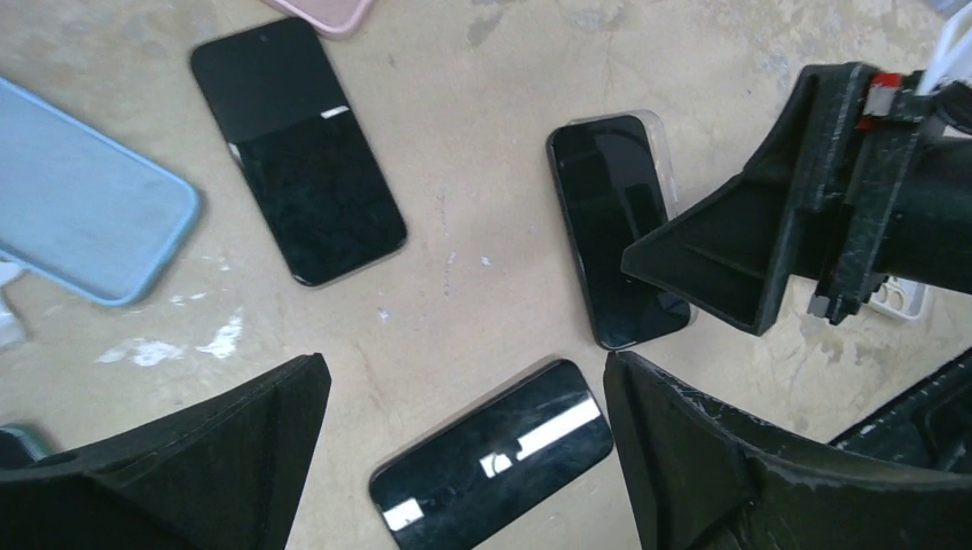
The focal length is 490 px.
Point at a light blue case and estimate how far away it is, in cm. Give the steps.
Location: (99, 211)
Edge pixels: (29, 269), (105, 136)
Apparent size = sqrt((105 - 29)**2 + (269 - 136)**2) = 153 px
Actual size ~ 7.6 cm
Distance = focal length * actual size / apparent size = 490 * 7.6 / 153 = 24.3 cm
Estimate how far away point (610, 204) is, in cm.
31.8
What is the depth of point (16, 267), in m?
0.243
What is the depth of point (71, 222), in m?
0.250
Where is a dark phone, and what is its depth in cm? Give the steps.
Location: (598, 149)
Edge pixels: (592, 122), (647, 340)
Apparent size = sqrt((647 - 592)**2 + (340 - 122)**2) = 225 px
Actual size ~ 14.6 cm
Distance = focal length * actual size / apparent size = 490 * 14.6 / 225 = 31.8 cm
